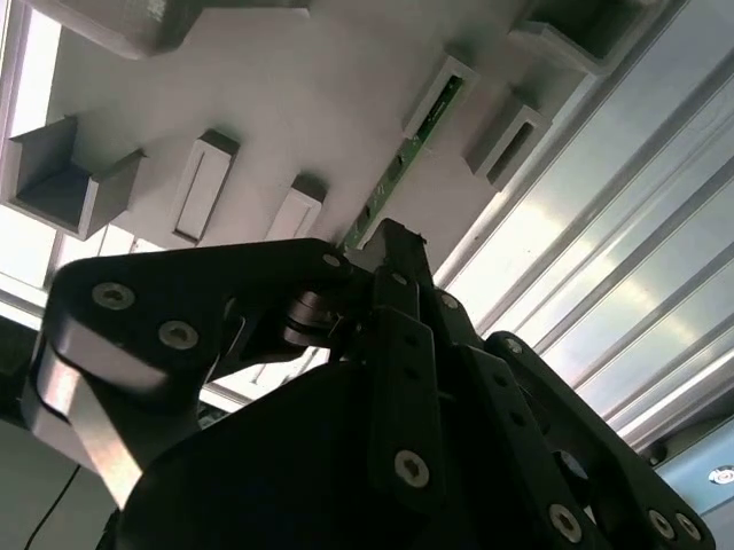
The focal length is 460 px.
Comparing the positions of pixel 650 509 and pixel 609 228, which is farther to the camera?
pixel 609 228

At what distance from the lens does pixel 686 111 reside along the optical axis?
0.671 ft

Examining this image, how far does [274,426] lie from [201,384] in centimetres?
1.5

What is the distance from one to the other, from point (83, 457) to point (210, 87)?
0.554 feet

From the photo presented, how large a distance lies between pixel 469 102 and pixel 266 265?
140mm

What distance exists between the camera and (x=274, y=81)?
200 millimetres

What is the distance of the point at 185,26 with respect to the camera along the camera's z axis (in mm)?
79

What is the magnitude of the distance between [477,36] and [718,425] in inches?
10.79

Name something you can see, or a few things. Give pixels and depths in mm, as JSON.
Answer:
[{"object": "pale tray", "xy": [286, 102], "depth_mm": 204}, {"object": "green board", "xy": [419, 142], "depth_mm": 198}]

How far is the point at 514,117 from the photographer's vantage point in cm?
18.4

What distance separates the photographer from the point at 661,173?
220mm

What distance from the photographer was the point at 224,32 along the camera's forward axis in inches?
7.49

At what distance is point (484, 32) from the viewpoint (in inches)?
7.35

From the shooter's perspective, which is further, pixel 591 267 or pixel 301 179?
pixel 591 267

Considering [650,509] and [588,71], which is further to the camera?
[588,71]

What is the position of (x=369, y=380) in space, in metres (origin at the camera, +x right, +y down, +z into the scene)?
(0.001, 0.020, 0.082)

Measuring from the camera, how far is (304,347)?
4.44 inches

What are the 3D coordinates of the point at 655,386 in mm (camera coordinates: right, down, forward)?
(189, 75, 293)
